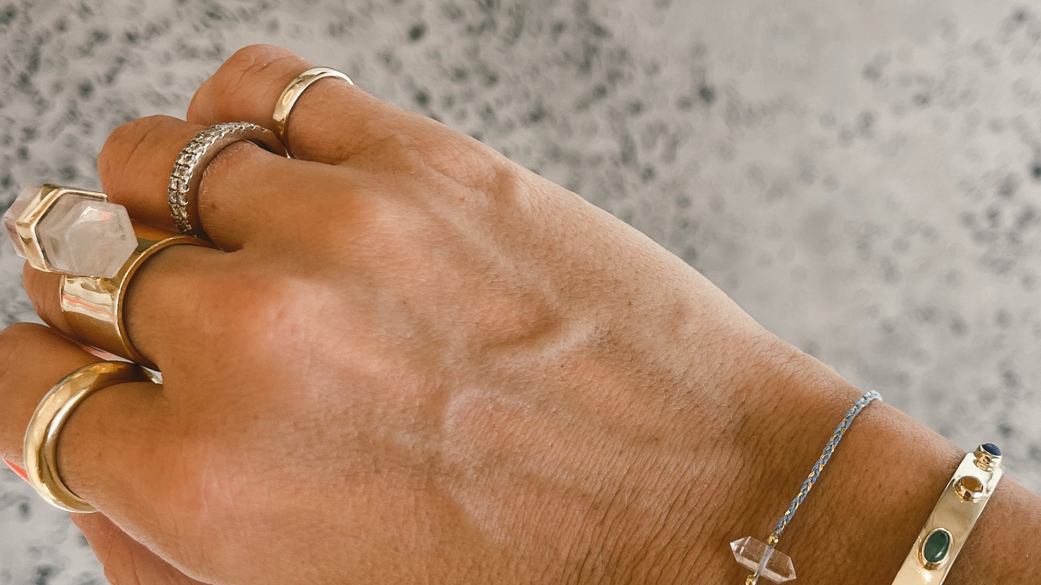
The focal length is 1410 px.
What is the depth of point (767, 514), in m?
0.225
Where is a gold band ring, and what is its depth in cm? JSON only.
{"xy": [57, 421], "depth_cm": 21.0}
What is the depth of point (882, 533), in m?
0.219
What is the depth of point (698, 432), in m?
0.229
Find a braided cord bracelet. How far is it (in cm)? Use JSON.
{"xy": [767, 549], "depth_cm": 21.8}
